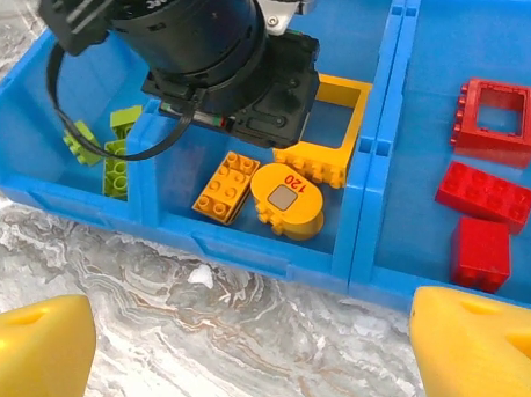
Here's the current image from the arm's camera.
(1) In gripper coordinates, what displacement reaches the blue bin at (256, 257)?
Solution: right 0.007m / down 0.136m / forward 0.181m
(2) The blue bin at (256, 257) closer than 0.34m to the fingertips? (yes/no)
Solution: yes
